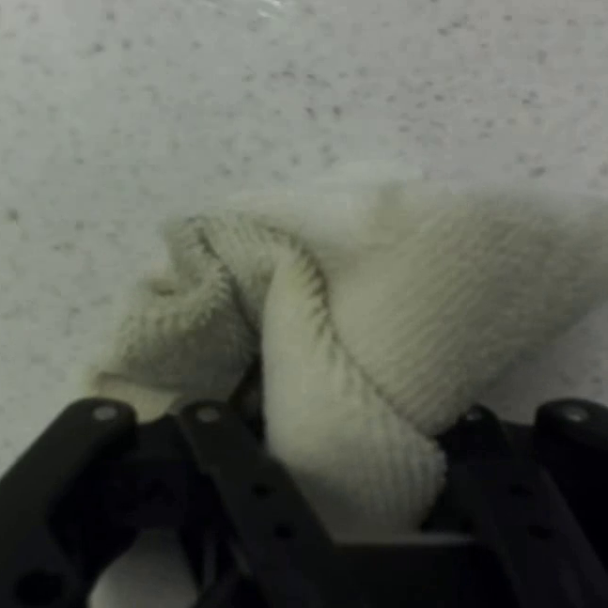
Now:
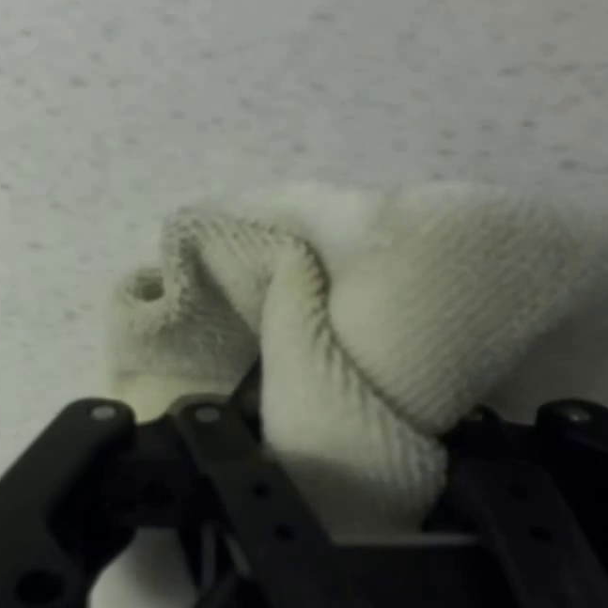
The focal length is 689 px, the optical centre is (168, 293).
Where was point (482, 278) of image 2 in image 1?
moved
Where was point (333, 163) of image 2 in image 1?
out of view
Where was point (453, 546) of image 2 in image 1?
on the gripper
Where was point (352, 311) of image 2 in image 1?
moved
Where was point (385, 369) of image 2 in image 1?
moved
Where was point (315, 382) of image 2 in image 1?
moved
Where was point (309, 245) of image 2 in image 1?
moved
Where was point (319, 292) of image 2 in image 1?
moved
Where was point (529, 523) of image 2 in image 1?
on the gripper
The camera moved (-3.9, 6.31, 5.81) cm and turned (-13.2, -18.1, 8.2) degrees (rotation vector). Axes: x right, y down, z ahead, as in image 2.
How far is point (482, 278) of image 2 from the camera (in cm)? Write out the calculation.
Same point in image 1: it moved, so can't triangulate
Depth: about 12.4 cm
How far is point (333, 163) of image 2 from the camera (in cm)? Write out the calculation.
Same point in image 1: out of view, so can't triangulate
Depth: about 15.1 cm
